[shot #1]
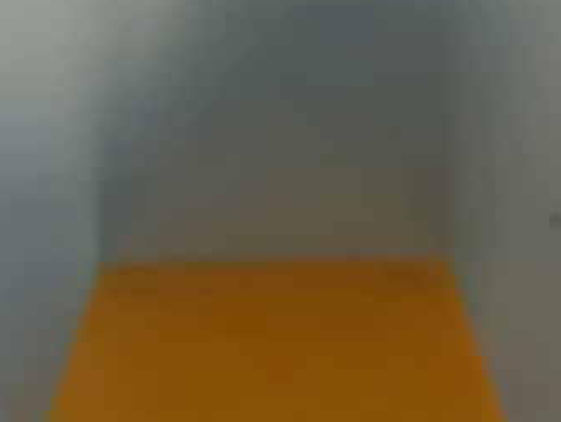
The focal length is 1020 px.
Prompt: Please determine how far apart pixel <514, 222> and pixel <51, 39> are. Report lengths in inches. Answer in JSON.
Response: {"value_in": 2.3}

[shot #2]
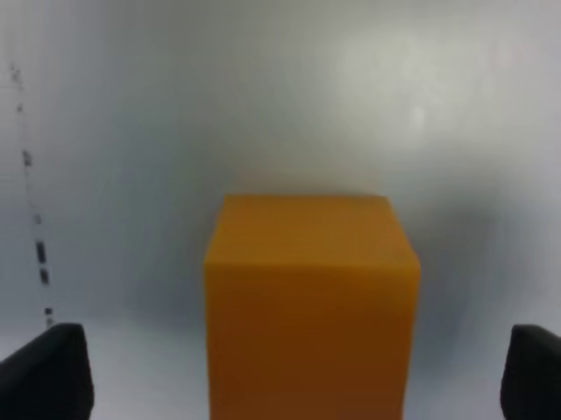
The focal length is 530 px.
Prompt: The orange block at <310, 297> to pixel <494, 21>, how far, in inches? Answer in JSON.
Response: {"value_in": 3.9}

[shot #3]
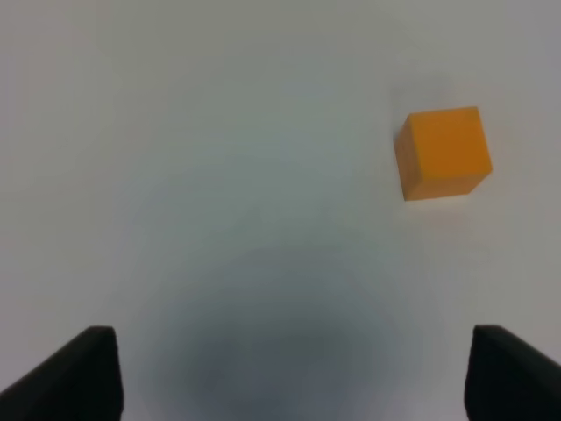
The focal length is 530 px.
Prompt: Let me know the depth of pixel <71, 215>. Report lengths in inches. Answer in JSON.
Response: {"value_in": 12.5}

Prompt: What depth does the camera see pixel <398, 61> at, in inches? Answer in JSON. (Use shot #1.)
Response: {"value_in": 4.6}

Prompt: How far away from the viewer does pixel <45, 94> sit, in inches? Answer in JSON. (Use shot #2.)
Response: {"value_in": 6.7}

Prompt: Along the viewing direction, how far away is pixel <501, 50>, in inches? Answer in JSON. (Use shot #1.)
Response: {"value_in": 4.6}

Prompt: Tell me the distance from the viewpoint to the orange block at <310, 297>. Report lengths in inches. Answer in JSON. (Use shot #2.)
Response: {"value_in": 5.3}

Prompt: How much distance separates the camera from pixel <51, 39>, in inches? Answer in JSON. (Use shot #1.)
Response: {"value_in": 4.6}

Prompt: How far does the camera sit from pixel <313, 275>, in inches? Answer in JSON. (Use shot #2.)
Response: {"value_in": 5.2}

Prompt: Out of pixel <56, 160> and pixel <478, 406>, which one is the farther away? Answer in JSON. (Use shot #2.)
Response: {"value": "pixel <478, 406>"}

